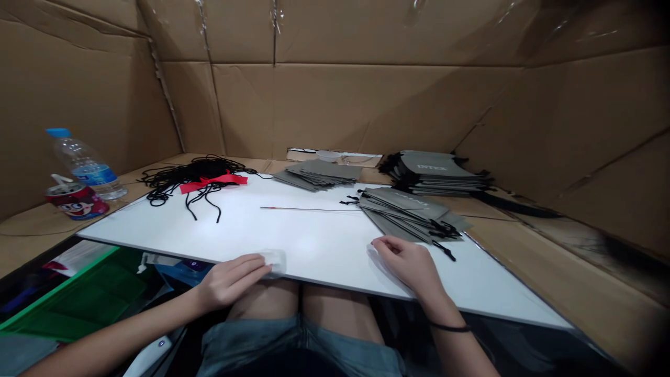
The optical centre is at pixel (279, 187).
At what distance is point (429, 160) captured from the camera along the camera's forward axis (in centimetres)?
60.2

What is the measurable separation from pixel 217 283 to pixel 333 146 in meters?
0.695

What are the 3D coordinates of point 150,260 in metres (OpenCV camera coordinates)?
(-0.421, 0.317, 0.541)

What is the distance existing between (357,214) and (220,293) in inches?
14.34

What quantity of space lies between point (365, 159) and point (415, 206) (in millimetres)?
500

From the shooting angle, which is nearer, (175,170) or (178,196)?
(178,196)

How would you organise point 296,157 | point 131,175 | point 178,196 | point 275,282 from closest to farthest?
1. point 275,282
2. point 178,196
3. point 131,175
4. point 296,157

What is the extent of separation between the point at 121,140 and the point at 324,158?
0.740m

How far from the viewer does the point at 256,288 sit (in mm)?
352

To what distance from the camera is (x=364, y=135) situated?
2.129 feet

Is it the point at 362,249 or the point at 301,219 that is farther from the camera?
the point at 301,219

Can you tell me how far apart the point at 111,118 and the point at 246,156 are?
457mm

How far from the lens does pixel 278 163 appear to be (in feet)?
2.402

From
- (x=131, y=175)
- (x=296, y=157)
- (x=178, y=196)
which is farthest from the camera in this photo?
(x=296, y=157)

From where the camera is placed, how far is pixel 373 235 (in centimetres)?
36.5

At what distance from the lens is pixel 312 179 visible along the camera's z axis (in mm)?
557

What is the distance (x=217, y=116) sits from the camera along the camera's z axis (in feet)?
2.184

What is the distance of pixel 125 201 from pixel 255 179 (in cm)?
36.6

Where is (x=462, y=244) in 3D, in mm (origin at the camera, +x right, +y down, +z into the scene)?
(389, 159, 350)

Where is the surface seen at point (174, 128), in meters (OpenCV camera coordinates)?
(-0.451, -0.340, 0.713)

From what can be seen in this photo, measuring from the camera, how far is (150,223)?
373mm

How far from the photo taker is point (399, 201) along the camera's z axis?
0.449 meters

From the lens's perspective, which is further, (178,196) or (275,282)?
(178,196)
